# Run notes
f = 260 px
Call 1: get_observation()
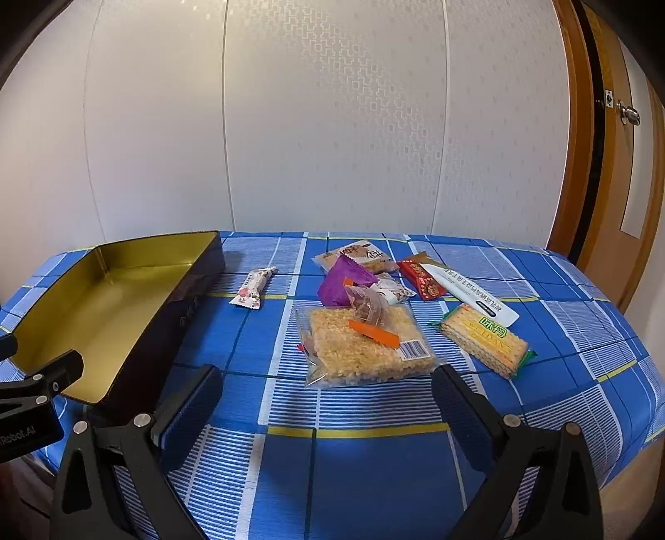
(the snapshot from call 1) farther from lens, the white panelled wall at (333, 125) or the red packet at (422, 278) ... The white panelled wall.
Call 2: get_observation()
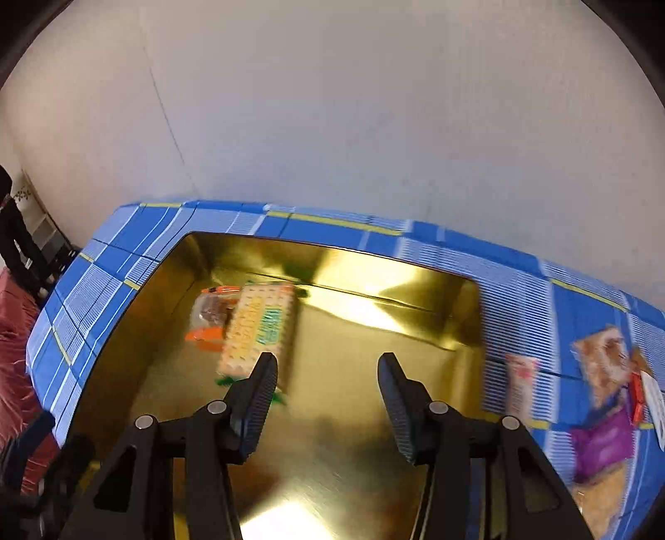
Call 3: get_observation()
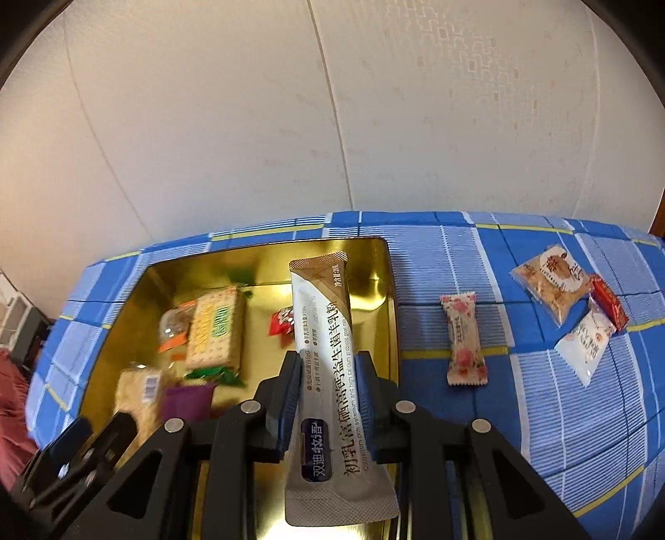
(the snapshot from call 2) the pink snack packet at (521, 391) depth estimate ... 13.6 cm.
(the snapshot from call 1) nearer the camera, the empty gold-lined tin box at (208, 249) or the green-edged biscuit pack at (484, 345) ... The green-edged biscuit pack.
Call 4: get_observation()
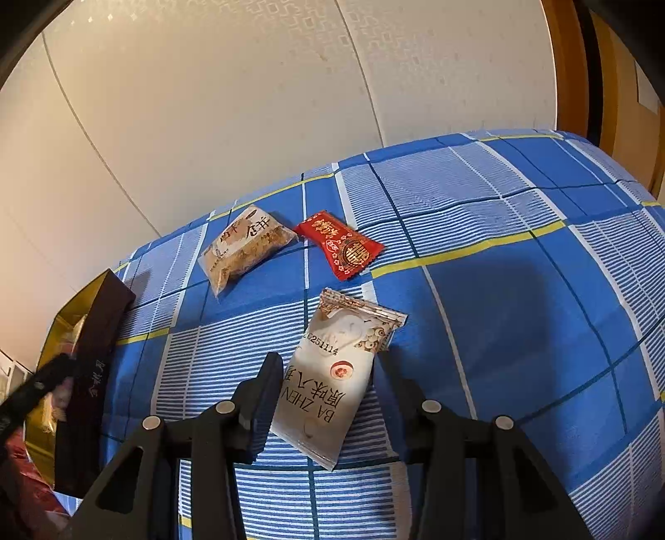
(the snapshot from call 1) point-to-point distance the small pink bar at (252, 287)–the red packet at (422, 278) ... 19.5 cm.
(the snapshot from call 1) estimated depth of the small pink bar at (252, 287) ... 27.3 cm.
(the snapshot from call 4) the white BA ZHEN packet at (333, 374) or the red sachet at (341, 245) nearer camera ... The white BA ZHEN packet.
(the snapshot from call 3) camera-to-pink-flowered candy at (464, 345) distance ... 16.4 cm.
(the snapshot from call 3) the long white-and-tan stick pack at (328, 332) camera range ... 12.7 cm.
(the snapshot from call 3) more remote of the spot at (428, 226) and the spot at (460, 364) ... The spot at (428, 226).
